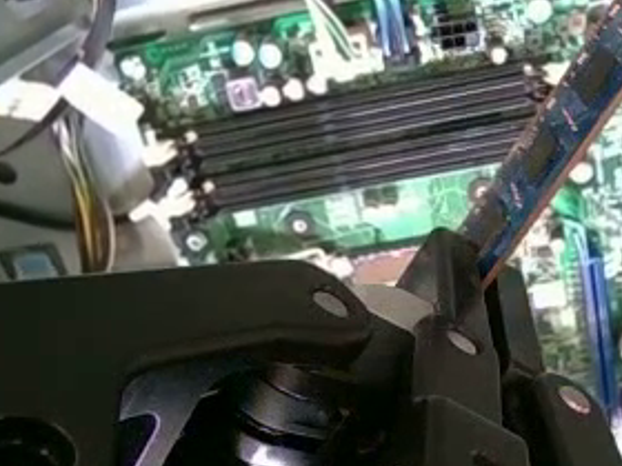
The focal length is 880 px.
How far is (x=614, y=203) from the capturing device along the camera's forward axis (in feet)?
1.115

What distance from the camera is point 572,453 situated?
0.105 m

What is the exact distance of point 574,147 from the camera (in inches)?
5.51

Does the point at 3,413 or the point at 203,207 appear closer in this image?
the point at 3,413

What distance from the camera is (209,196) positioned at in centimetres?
35.4

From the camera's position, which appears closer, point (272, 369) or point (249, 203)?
point (272, 369)

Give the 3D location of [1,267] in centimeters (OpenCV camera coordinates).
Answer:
(-13.3, 1.6, 40.1)

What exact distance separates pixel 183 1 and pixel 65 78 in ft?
0.167

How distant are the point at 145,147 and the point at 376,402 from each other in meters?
0.241

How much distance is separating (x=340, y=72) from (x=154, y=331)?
0.761 feet

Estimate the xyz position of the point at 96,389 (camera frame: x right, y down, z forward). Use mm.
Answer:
(-19, 15, 83)

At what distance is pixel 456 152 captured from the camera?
334 mm

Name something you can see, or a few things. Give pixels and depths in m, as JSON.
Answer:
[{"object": "ram", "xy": [598, 87], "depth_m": 0.139}]

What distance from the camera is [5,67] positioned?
0.263 meters

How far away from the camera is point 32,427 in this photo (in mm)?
77

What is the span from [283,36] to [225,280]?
0.235m

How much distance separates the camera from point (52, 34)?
30.0 cm

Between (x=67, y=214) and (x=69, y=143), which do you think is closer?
(x=69, y=143)
